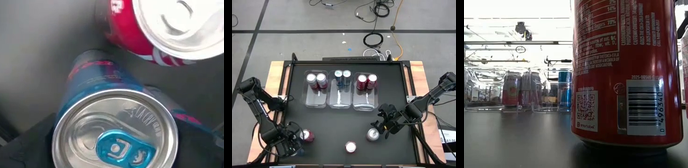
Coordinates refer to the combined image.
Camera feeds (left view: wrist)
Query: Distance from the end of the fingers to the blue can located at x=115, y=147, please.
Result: Around 3.1 centimeters, I'd say.
